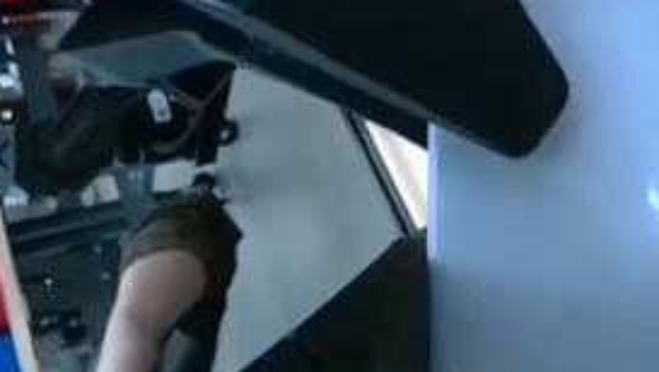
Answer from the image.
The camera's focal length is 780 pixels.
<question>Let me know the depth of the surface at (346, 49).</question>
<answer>~8.9 centimeters.</answer>
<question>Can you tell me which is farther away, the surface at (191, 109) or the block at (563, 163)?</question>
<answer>The surface at (191, 109).</answer>
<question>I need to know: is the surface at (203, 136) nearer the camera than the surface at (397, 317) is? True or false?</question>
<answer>False.</answer>
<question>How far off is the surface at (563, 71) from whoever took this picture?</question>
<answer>~9.1 centimeters.</answer>
